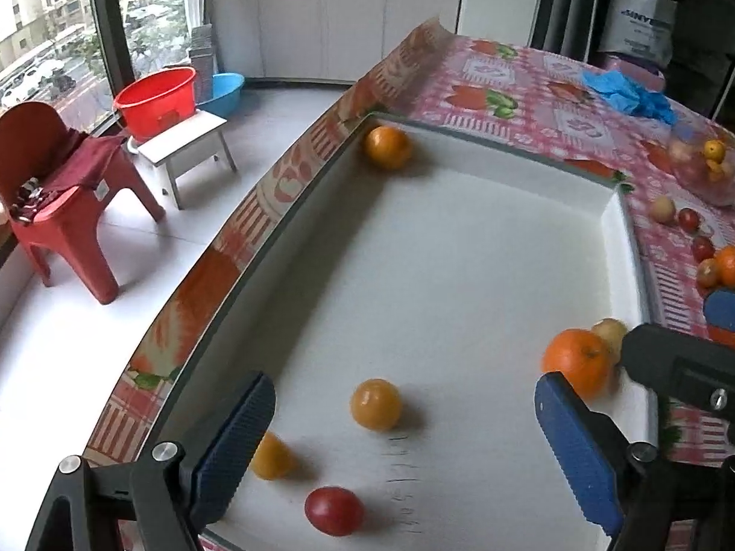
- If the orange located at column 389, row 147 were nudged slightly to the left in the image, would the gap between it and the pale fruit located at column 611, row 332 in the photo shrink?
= no
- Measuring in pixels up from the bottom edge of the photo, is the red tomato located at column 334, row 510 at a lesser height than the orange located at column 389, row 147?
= yes
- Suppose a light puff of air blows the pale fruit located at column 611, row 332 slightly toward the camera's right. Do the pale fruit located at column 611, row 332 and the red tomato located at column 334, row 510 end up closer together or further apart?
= further apart
